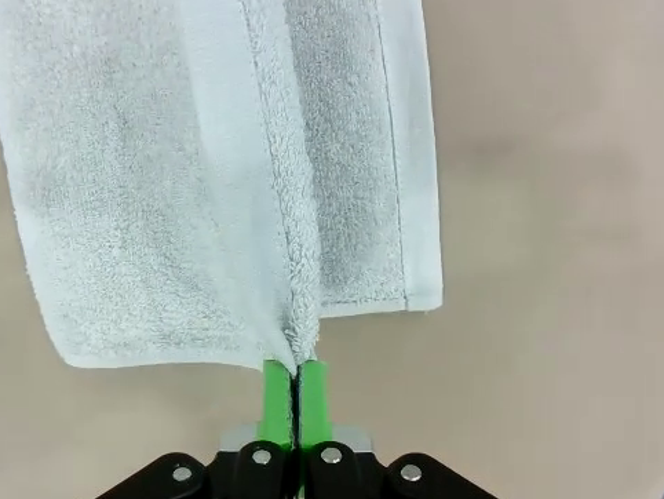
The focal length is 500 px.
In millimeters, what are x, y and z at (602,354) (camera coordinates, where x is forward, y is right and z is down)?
(228, 140, 53)

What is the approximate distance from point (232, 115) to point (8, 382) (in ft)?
0.601

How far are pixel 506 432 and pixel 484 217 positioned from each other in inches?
4.67

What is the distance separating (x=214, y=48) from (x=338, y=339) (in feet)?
0.425

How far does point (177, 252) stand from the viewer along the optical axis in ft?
0.650

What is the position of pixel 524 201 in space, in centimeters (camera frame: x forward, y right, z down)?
(20.0, 8.1, -2.0)

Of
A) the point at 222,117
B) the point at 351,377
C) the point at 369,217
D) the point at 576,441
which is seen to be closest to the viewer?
the point at 222,117

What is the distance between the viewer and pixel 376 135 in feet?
0.616

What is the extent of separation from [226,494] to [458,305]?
0.478 ft

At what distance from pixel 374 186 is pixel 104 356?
144 mm

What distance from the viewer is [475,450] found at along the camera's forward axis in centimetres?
24.2

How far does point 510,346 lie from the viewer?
8.75 inches

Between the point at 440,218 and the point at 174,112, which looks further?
the point at 440,218

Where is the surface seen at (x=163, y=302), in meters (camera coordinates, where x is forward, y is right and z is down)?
(0.205, -0.072, 0.023)

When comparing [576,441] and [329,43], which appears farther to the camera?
[576,441]

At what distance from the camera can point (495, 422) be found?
23.7cm

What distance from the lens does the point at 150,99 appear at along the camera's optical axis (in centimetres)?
17.8

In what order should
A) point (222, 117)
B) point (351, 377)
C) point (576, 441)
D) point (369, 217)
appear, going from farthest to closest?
point (576, 441) → point (351, 377) → point (369, 217) → point (222, 117)

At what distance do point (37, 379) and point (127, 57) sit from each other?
163mm

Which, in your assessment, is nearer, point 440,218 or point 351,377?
point 440,218

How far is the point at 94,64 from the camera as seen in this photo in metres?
0.171

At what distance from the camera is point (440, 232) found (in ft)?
0.662

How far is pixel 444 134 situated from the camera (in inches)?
7.45
